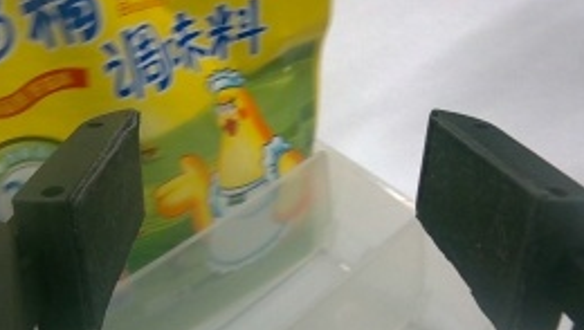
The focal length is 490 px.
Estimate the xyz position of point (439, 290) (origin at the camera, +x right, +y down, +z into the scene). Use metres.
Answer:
(0.061, 0.053, 0.211)

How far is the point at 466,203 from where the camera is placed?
9.7 centimetres

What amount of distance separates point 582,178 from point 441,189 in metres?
0.18

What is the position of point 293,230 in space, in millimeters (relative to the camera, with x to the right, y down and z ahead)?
(0, 28, 213)

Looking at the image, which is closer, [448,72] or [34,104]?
[34,104]

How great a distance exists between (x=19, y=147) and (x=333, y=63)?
247 mm

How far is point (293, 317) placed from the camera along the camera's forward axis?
210mm

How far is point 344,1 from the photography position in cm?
41.9

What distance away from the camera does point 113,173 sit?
0.09 m

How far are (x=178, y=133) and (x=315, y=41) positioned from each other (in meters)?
0.06

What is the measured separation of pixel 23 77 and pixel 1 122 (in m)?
0.01

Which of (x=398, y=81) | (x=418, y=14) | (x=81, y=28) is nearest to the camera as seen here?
(x=81, y=28)

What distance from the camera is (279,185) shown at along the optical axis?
0.626 ft

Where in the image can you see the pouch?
(102, 37)

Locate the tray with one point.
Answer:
(315, 306)

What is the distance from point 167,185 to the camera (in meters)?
0.16

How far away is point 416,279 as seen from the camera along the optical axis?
0.20 metres

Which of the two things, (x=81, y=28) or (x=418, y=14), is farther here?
(x=418, y=14)

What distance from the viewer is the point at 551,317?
0.08 metres
